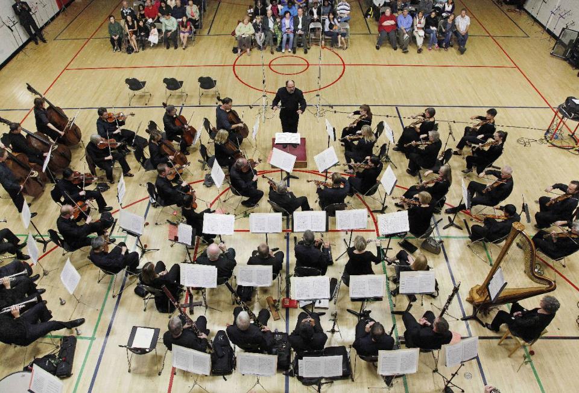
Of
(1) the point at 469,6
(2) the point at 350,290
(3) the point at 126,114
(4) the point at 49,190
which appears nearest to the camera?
(2) the point at 350,290

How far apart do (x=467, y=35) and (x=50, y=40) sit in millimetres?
18030

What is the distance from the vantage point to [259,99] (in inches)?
558

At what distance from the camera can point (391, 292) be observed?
8406mm

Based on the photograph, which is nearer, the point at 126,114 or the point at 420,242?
the point at 420,242

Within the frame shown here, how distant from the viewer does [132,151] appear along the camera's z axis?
1214 centimetres

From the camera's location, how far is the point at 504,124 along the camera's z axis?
13.1 metres

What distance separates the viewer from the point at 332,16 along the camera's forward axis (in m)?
16.6

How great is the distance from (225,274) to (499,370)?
5.27m

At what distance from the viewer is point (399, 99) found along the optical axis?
14211 millimetres

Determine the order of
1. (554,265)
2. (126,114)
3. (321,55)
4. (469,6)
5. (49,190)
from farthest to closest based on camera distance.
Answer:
(469,6), (321,55), (126,114), (49,190), (554,265)

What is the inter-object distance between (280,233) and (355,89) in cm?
746

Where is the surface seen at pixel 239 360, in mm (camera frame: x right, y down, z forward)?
(-781, 2543, 6301)

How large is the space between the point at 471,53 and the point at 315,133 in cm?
890

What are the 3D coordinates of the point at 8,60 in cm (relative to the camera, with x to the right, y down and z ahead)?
(-1133, -550, 1641)

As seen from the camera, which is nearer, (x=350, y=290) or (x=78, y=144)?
(x=350, y=290)

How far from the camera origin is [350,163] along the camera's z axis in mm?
10617

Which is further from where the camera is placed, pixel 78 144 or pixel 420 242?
pixel 78 144

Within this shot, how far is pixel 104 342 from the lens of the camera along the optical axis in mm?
7691

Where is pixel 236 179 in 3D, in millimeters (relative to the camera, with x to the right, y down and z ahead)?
(-1248, -395, 9508)

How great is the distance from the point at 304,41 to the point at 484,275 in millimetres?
12044

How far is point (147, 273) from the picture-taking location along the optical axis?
7207 mm

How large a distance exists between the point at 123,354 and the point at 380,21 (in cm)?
1578
